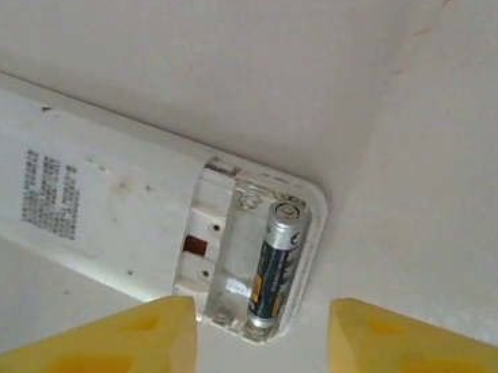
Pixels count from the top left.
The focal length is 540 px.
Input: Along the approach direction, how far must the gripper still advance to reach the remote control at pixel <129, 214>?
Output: about 61 mm
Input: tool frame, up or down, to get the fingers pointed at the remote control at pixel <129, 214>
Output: down
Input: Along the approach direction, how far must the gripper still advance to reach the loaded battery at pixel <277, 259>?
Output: about 45 mm
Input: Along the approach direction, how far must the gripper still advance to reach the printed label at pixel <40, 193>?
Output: about 71 mm
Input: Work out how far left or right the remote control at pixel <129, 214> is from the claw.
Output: left: 39 mm
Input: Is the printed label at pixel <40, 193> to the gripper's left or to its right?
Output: left
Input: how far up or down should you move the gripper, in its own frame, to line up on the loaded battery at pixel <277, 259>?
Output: down: 24 mm
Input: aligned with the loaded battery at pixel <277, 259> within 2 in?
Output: yep
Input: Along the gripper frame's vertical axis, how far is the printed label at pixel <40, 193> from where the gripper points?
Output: down: 20 mm
